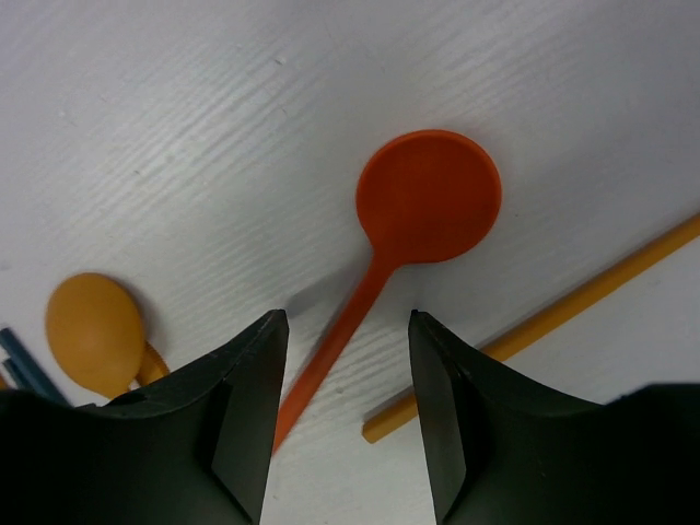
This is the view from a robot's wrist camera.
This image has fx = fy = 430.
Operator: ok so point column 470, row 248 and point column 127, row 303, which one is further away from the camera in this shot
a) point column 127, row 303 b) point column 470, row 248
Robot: a) point column 127, row 303
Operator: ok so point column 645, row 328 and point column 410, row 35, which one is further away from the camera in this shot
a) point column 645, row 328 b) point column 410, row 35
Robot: a) point column 645, row 328
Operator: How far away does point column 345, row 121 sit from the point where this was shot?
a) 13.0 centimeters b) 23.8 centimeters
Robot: a) 13.0 centimeters
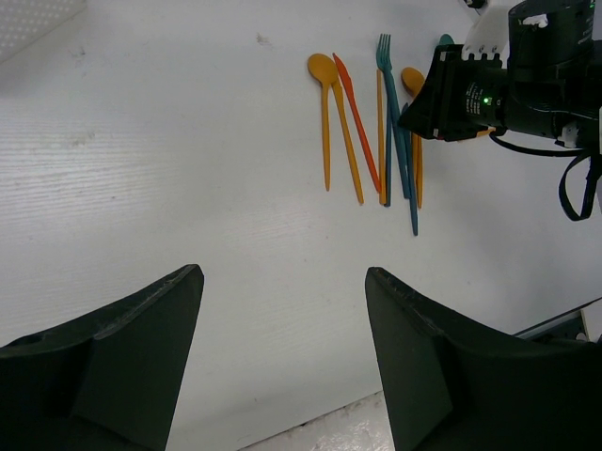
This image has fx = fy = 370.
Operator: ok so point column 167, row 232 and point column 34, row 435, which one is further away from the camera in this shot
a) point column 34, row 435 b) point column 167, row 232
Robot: b) point column 167, row 232
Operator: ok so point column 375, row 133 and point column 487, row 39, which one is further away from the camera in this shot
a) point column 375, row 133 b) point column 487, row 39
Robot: a) point column 375, row 133
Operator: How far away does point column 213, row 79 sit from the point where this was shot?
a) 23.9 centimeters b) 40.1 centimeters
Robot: b) 40.1 centimeters
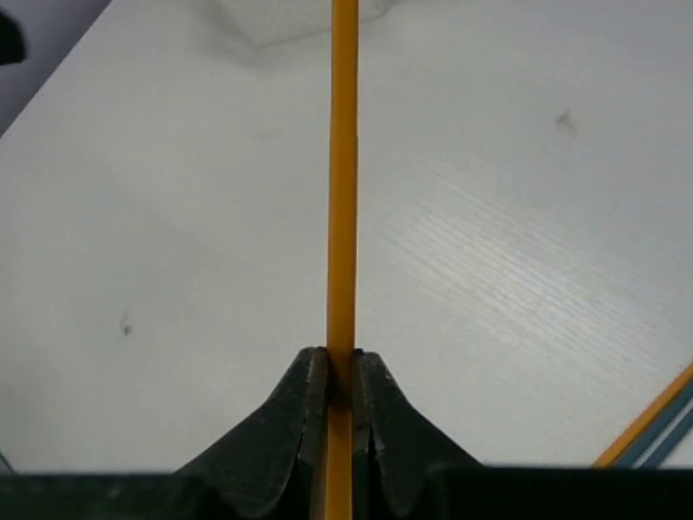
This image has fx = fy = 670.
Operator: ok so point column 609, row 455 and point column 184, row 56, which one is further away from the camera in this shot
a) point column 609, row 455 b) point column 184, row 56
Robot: b) point column 184, row 56
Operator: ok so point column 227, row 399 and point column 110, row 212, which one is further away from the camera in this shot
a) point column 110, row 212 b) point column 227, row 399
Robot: a) point column 110, row 212
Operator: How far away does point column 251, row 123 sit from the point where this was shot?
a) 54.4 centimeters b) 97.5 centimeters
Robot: a) 54.4 centimeters
